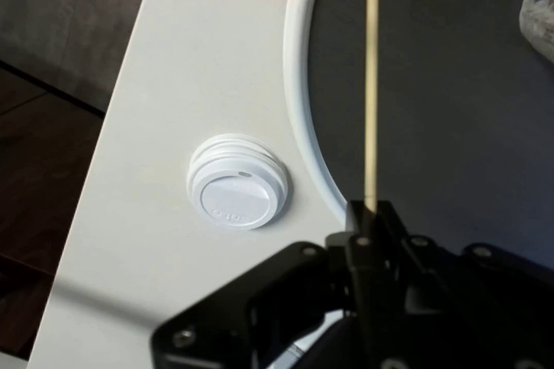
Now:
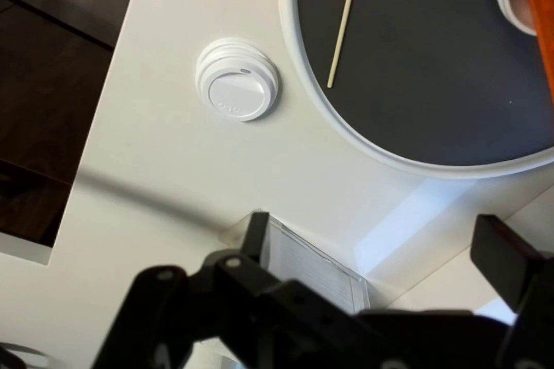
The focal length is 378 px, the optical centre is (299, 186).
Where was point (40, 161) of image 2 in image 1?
[40, 254]
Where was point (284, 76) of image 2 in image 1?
[294, 176]
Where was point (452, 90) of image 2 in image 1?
[512, 192]
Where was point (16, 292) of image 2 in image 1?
out of view
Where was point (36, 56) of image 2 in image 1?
[58, 141]
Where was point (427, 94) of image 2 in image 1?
[479, 197]
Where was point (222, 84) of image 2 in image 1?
[218, 189]
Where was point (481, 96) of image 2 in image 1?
[551, 199]
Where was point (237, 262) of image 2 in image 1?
on the gripper
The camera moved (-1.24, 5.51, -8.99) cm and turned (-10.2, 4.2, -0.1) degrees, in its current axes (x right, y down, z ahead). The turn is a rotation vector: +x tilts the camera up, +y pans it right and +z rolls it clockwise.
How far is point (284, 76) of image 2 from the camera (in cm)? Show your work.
Match in image 1: (294, 176)
Lens distortion: small
Corrected for the turn = (294, 176) rotated by (10.2, -4.2, 0.1) degrees = (266, 107)
Parallax in y = 107 - 76 = 31 px
Pixels from centre = 107 - 186 = -79 px
Depth = (focal length * move down - pixels from centre * move ahead) / parallax = (378 * 5.51 - (-79) * (-8.99)) / 31 = (2082.78 - 710.21) / 31 = 1372.57 / 31 = 44.3 cm
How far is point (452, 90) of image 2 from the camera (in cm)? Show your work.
Match in image 1: (512, 192)
Lens distortion: small
Corrected for the turn = (512, 192) rotated by (10.2, -4.2, 0.1) degrees = (479, 126)
Parallax in y = 126 - 90 = 36 px
Pixels from centre = 126 - 186 = -60 px
Depth = (focal length * move down - pixels from centre * move ahead) / parallax = (378 * 5.51 - (-60) * (-8.99)) / 36 = (2082.78 - 539.4) / 36 = 1543.38 / 36 = 42.9 cm
